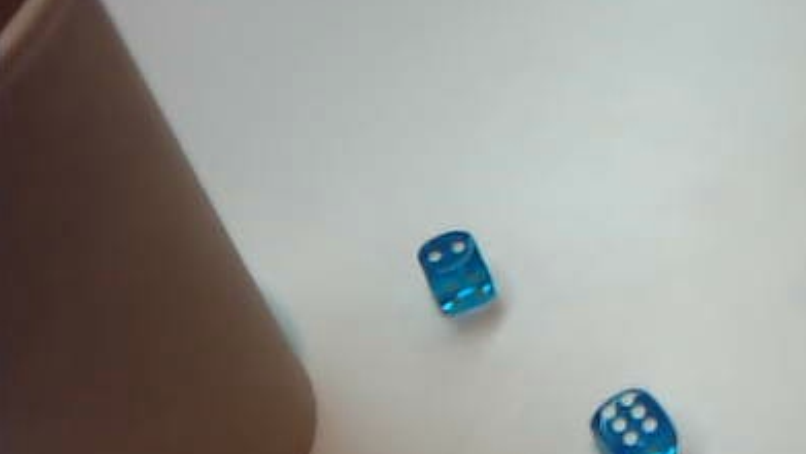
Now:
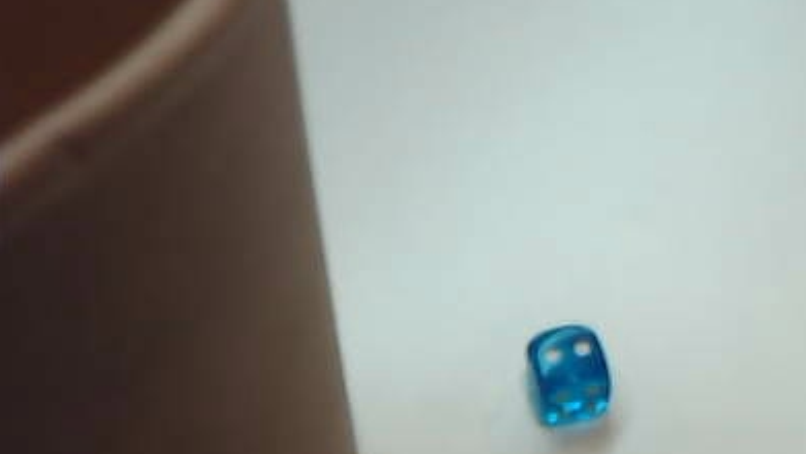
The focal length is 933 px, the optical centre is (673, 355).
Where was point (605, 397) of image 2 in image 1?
[488, 283]
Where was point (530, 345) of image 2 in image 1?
[421, 251]
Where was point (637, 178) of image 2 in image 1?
[512, 108]
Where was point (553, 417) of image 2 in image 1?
[448, 306]
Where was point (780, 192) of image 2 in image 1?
[633, 97]
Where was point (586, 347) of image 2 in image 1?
[461, 246]
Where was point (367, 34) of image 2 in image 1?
[282, 34]
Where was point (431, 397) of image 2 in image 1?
[357, 308]
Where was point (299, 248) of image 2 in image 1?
[160, 176]
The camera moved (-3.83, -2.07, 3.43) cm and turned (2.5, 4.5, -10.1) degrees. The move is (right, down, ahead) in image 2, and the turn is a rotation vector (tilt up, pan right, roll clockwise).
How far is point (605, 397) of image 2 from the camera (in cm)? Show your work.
In image 1: (488, 283)
Lens distortion: small
Corrected for the turn = (488, 283) rotated by (-2.5, -4.5, 10.1) degrees = (424, 284)
Parallax in x = 424 − 605 = -181 px
Pixels from centre = 424 − 673 = -249 px
Depth = (focal length × move right − pixels from centre × move ahead) / parallax = (933 × (-3.83) − (-249) × 3.43) / (-181) = (-3573.39 − (-854.07)) / (-181) = -2719.32 / (-181) = 15.0 cm
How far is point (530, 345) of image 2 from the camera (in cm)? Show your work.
In image 1: (421, 251)
Lens distortion: small
Corrected for the turn = (421, 251) rotated by (-2.5, -4.5, 10.1) degrees = (362, 240)
Parallax in x = 362 − 530 = -168 px
Pixels from centre = 362 − 673 = -311 px
Depth = (focal length × move right − pixels from centre × move ahead) / parallax = (933 × (-3.83) − (-311) × 3.43) / (-168) = (-3573.39 − (-1066.73)) / (-168) = -2506.66 / (-168) = 14.9 cm
